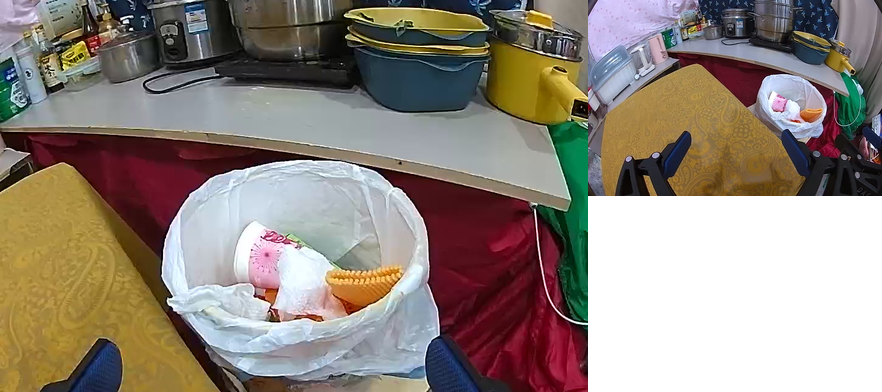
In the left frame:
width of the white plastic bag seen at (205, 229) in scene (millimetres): 233
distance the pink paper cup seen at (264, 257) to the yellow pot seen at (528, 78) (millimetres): 483
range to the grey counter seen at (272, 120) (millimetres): 541
